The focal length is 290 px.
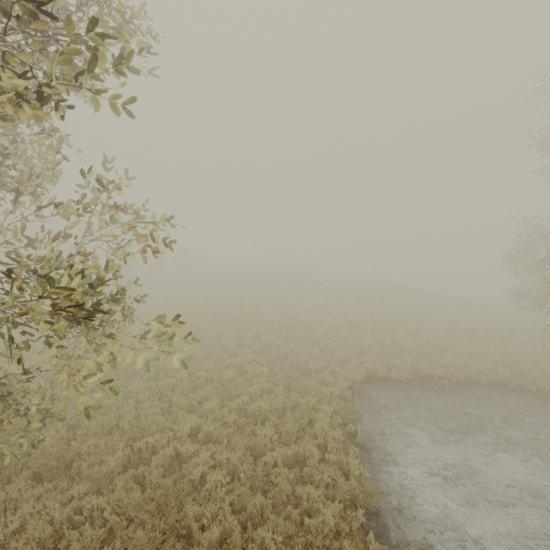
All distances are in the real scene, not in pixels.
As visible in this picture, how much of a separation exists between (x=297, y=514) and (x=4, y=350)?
661 cm

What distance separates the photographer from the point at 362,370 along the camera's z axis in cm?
1218

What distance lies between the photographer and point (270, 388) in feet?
34.8

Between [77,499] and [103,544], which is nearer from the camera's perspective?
[103,544]

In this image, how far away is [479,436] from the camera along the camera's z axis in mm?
9099

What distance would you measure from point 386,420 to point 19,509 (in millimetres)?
9350

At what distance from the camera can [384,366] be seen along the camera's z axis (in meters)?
12.8

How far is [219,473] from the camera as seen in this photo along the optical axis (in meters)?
6.21

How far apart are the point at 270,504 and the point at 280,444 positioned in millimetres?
1593

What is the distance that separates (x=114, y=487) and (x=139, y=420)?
1850mm

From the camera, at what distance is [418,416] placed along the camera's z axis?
388 inches

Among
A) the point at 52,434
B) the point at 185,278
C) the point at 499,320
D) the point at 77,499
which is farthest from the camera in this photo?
the point at 185,278

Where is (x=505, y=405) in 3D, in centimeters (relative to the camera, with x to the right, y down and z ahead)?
(871, 496, 1089)

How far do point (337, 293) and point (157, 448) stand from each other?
23285 mm

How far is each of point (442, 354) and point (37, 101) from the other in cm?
1697

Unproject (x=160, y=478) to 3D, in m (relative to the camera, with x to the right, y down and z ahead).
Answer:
(-2.51, 4.45, 6.24)

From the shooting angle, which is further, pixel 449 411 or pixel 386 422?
pixel 449 411

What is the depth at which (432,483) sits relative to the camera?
7.21 m

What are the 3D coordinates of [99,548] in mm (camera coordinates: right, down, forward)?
(-3119, 4875, 5069)

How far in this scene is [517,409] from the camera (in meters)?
10.7

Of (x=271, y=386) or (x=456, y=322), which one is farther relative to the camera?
(x=456, y=322)

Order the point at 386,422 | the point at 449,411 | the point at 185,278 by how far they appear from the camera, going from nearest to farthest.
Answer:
1. the point at 386,422
2. the point at 449,411
3. the point at 185,278

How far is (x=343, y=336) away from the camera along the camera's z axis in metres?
15.4
